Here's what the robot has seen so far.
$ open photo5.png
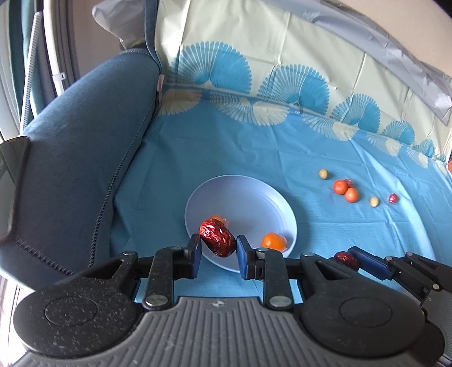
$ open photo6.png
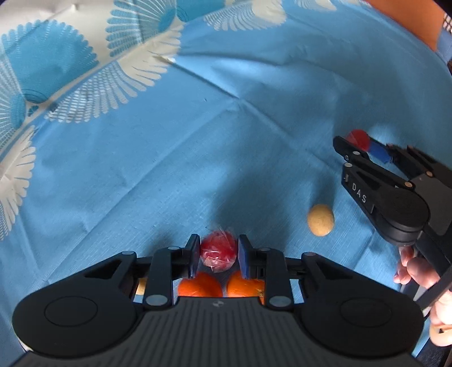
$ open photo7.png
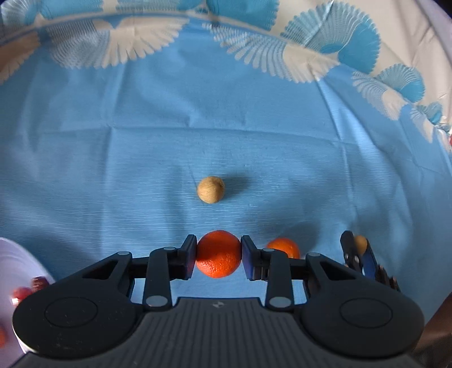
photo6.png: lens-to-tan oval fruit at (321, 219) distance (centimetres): 16
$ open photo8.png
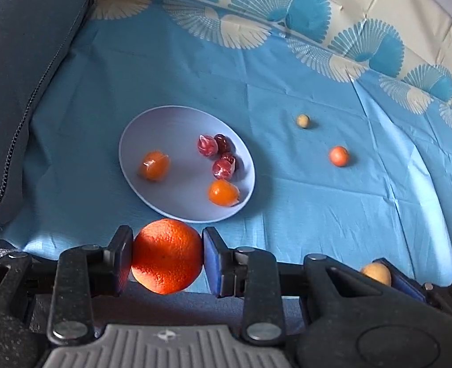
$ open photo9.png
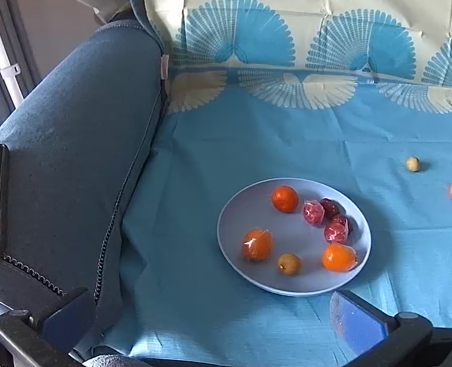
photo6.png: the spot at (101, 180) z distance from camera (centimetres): 20
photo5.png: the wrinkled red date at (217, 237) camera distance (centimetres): 14
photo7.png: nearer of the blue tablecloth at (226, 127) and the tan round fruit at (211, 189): tan round fruit
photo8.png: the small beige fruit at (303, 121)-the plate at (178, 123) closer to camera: plate
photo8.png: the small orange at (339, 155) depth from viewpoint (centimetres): 58
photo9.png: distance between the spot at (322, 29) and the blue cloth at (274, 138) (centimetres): 30
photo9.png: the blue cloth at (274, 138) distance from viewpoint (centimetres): 64
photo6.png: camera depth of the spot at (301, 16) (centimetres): 34
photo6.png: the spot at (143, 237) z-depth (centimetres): 18
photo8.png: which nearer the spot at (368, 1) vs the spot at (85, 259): spot at (85, 259)
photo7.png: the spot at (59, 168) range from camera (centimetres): 18
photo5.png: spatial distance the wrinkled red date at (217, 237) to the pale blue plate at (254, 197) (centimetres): 27
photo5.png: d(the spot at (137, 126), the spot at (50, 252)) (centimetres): 35
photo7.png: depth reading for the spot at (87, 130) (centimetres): 20
